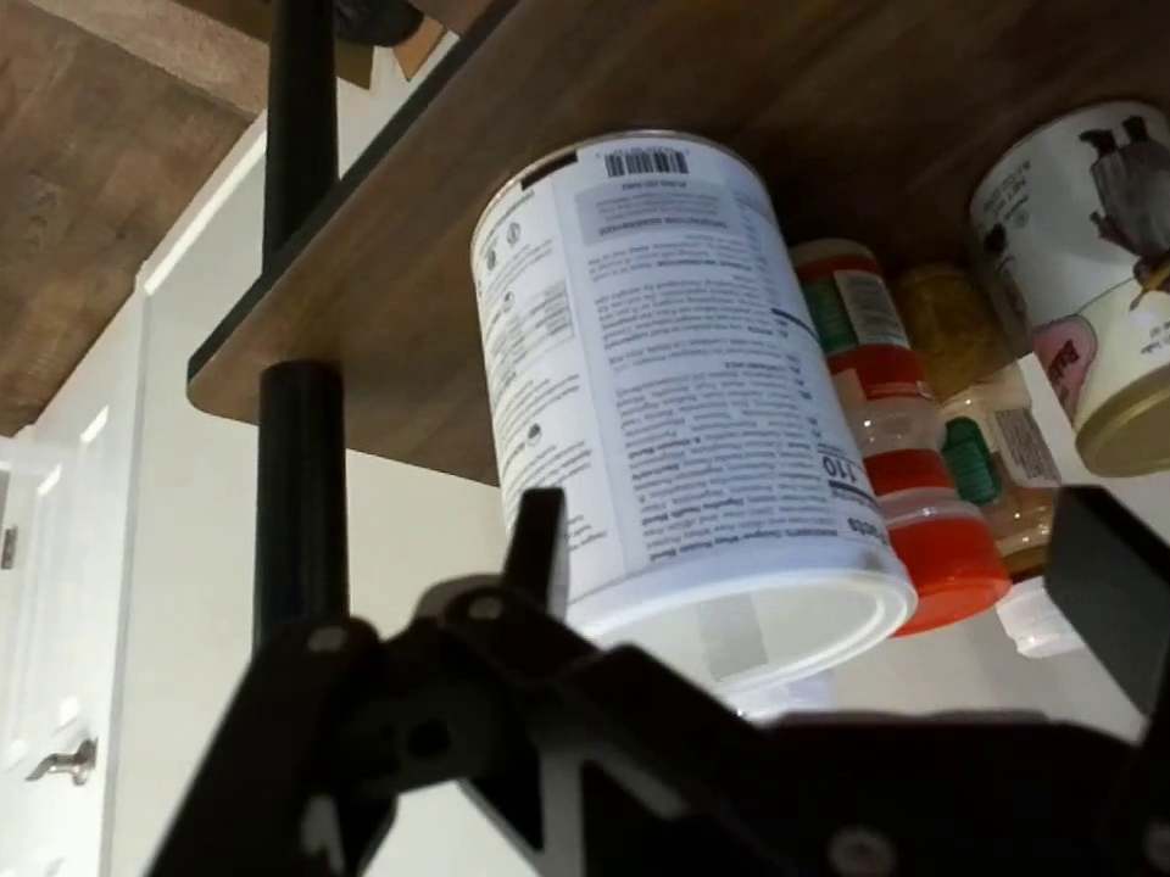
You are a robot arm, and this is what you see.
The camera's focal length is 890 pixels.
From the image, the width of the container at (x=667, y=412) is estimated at 9.1 cm.
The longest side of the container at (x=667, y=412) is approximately 17.2 cm.
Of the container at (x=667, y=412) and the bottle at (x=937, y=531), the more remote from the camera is the bottle.
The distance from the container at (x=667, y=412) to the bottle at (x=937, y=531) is 9.9 cm.
